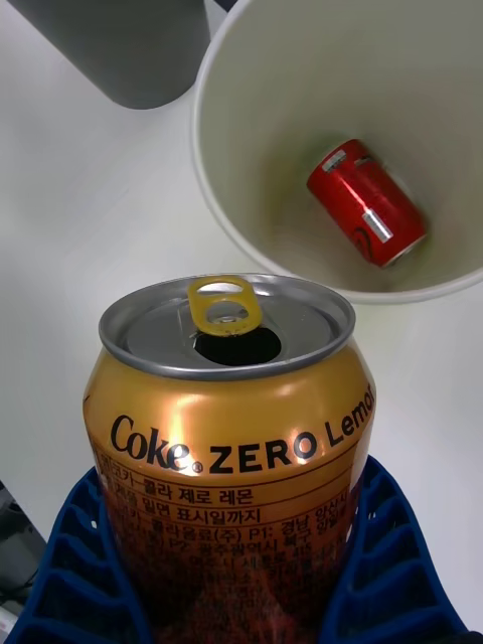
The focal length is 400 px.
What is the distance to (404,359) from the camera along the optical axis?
0.42 metres

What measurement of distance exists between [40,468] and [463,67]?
1.862 feet

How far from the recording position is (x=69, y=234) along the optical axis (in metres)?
0.50

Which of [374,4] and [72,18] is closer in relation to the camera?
[374,4]

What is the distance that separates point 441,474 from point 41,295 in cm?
50.7

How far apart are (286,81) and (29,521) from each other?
547mm

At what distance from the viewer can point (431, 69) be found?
0.28 meters

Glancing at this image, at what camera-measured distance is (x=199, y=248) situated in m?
0.47

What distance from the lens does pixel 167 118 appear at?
48.6 cm

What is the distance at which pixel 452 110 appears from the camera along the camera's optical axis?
0.973 ft

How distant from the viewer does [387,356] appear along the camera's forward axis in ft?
1.37

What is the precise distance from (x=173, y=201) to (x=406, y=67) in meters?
0.28

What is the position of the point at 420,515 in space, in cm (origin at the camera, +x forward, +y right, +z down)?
(40.3, 18.8, 19.6)

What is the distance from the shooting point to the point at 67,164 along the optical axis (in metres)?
0.51

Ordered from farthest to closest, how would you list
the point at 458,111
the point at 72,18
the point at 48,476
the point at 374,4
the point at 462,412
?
the point at 48,476
the point at 462,412
the point at 72,18
the point at 458,111
the point at 374,4

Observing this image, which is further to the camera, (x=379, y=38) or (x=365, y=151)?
(x=365, y=151)

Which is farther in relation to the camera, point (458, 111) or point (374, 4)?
point (458, 111)

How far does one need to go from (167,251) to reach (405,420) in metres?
0.33

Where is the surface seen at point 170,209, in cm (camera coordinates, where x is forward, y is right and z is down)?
(47.8, -8.1, -14.0)

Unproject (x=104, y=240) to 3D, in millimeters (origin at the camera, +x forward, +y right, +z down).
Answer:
(493, -166, -105)

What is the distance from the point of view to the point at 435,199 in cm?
36.2

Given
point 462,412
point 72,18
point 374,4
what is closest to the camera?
point 374,4

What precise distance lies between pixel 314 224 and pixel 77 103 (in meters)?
0.36
